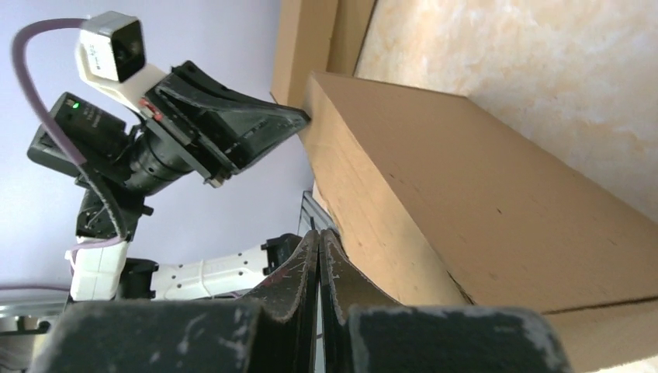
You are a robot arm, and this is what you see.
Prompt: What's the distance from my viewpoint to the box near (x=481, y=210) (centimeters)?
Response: 17.6 centimeters.

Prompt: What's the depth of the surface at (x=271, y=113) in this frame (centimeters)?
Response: 28.5 centimeters.

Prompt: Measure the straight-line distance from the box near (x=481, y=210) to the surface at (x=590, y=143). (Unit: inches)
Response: 5.7 inches.

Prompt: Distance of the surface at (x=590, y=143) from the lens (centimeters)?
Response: 24.9 centimeters.

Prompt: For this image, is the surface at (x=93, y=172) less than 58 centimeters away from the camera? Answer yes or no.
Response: Yes.

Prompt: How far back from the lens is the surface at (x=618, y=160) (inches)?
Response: 9.1 inches.

